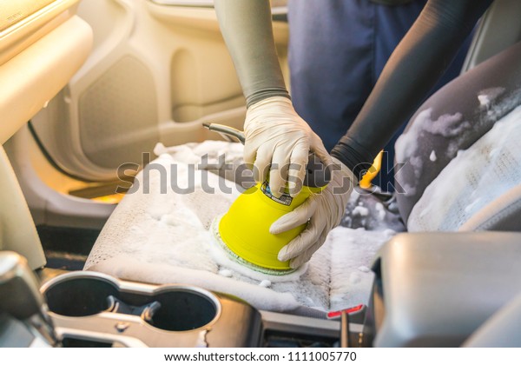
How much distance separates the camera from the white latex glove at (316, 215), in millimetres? That's 1127 millimetres.
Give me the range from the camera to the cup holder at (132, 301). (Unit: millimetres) Looks like 912 millimetres.
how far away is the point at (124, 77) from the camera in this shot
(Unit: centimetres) 164.1 centimetres or so.
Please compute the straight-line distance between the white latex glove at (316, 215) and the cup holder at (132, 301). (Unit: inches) roughly 12.7 inches
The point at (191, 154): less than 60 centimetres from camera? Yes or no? No
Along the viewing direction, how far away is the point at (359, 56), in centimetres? About 144.9 centimetres from the camera.
